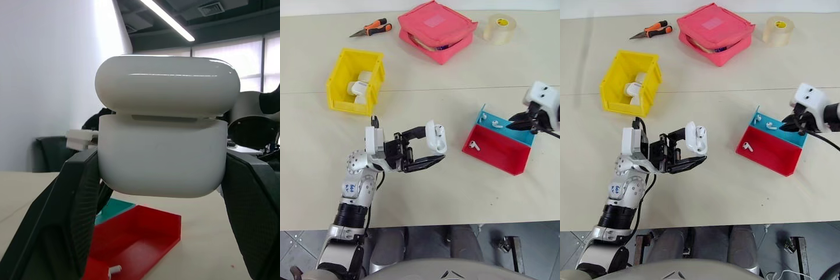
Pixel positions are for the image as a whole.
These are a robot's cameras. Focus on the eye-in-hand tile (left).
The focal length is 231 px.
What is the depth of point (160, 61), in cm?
7.7
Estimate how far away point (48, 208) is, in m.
0.062
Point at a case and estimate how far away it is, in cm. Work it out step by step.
Pixel: (162, 137)
Edges: (162, 197), (168, 56)
Size in pixels = sqrt((168 - 162)^2 + (197 - 56)^2) = 141 px
Physical size: about 5.2 cm
Distance = focal length * physical size / size in pixels = 231 * 5.2 / 141 = 8.5 cm
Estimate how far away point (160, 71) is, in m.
0.075
